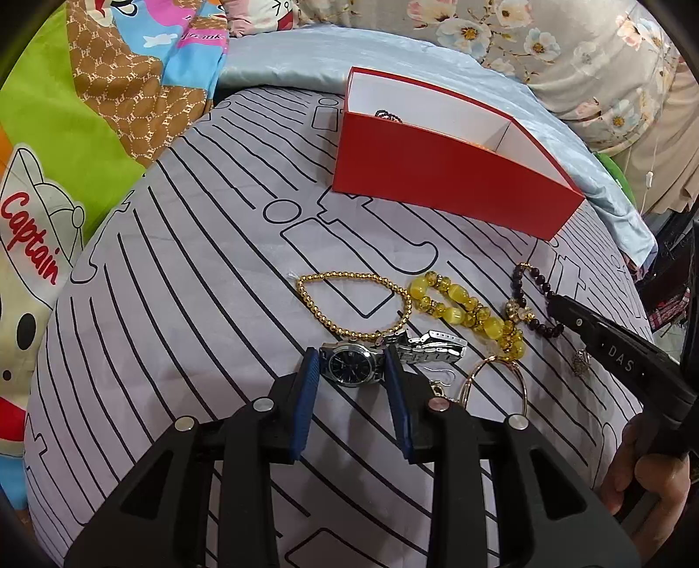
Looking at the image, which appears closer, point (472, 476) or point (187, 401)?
point (472, 476)

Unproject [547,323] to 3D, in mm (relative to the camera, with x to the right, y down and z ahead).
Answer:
(154, 31, 166)

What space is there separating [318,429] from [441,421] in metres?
0.07

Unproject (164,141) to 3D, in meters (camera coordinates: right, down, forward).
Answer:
(-0.241, -0.185, 0.253)

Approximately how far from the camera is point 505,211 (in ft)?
0.64

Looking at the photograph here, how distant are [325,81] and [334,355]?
0.36m

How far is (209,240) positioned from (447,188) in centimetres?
17.1

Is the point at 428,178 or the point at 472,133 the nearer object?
the point at 428,178

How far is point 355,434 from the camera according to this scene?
0.11 metres

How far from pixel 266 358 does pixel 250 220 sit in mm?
91

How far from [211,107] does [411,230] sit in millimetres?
346

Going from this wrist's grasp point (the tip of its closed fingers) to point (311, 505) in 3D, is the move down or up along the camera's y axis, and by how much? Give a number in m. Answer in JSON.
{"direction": "down", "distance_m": 0.064}

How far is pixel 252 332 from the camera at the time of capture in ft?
0.42

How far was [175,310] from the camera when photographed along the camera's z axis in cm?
12.4

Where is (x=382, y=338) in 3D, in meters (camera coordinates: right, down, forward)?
(0.017, 0.029, 0.137)

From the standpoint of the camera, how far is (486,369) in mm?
140

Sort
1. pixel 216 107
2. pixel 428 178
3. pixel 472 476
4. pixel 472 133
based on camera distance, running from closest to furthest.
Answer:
1. pixel 472 476
2. pixel 428 178
3. pixel 216 107
4. pixel 472 133

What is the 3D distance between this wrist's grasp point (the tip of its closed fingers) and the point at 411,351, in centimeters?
3.1

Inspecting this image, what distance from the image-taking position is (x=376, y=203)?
19.5 cm

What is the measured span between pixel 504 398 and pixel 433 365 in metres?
0.05

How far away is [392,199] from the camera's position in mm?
199

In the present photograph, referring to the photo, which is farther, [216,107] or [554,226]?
[216,107]

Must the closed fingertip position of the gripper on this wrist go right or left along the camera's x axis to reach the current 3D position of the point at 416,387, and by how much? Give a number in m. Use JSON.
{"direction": "right", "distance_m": 0.023}

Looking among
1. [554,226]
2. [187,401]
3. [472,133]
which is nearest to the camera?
[187,401]

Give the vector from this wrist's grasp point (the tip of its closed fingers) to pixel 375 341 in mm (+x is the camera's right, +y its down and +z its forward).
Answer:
(14, -5, 8)

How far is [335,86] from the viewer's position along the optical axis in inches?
11.75

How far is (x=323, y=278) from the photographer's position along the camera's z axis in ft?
0.50
